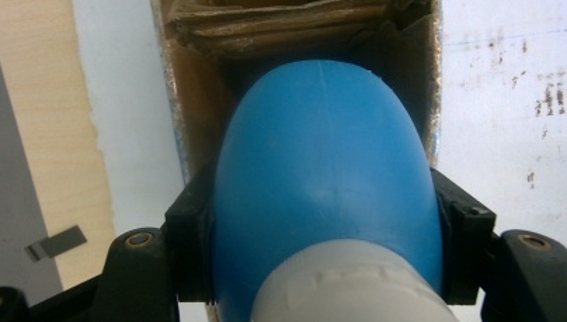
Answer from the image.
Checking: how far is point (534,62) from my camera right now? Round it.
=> ~28 centimetres
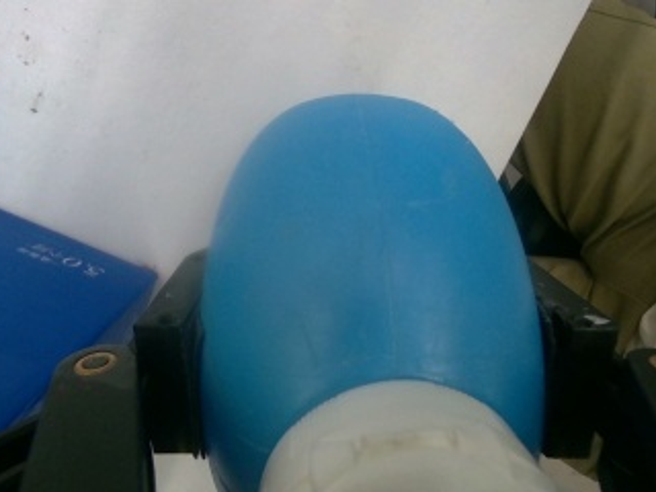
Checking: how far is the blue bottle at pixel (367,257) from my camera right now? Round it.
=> ~7 centimetres
